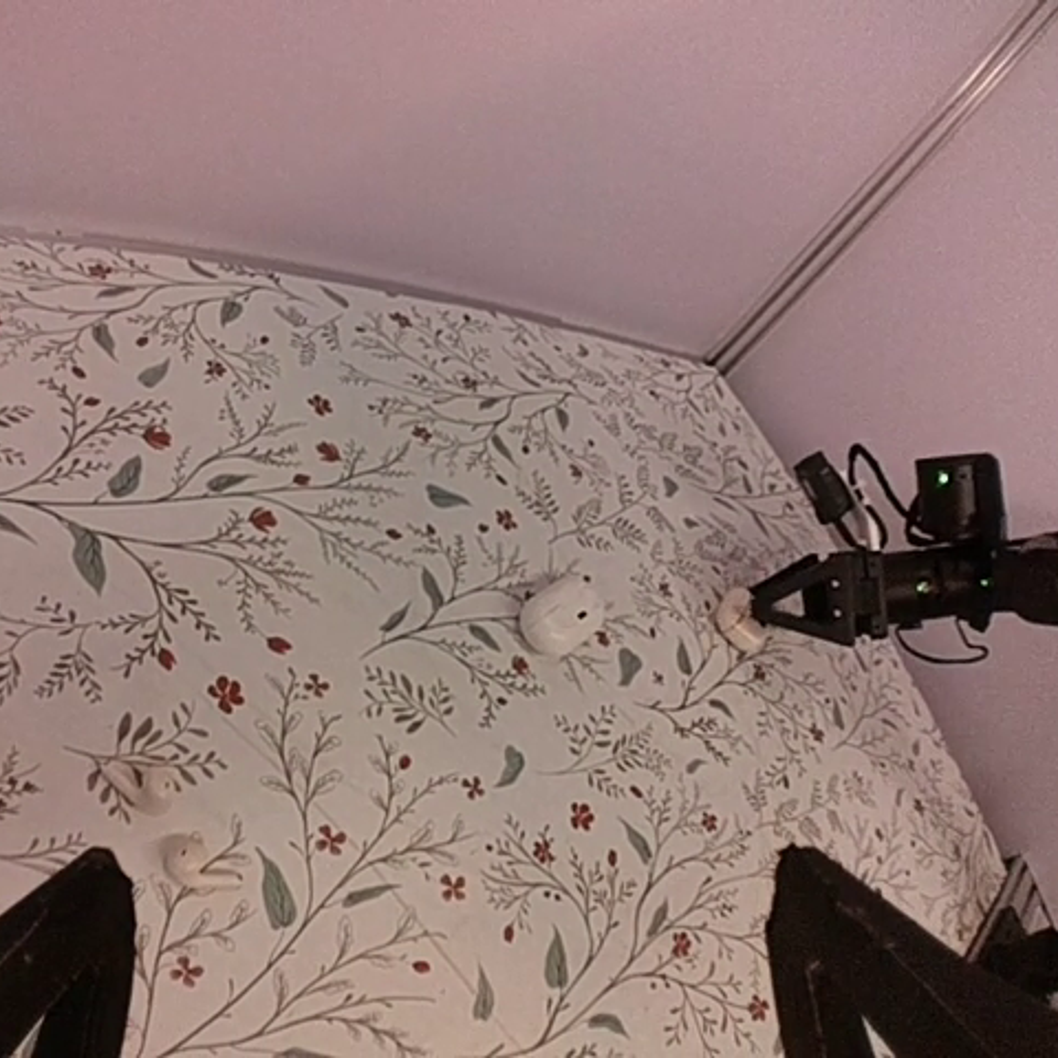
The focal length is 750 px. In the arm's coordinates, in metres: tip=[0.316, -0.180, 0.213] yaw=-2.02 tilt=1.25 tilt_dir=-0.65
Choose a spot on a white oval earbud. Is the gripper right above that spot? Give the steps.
White oval earbud: pixel (560, 616)
Where the gripper would land: (157, 990)
Gap right in the image ≈ 0.184 m
Gap up in the image ≈ 0.226 m
Image right, in the arm's axes = (cos(yaw), sin(yaw)) = (cos(-2.02), sin(-2.02)) = (-0.434, -0.901)
Image up, in the arm's axes = (-sin(yaw), cos(yaw)) = (0.901, -0.434)
Move = gap right * image right + gap up * image up = 0.184 * (-0.434, -0.901) + 0.226 * (0.901, -0.434) = (0.124, -0.264) m
New position = tip + move = (0.316, -0.180) + (0.124, -0.264) = (0.440, -0.444) m
Length of the move = sqrt(0.124^2 + (-0.264)^2) = 0.292 m
Lined up (within 0.02 m)? 0.292 >= 0.02, so no
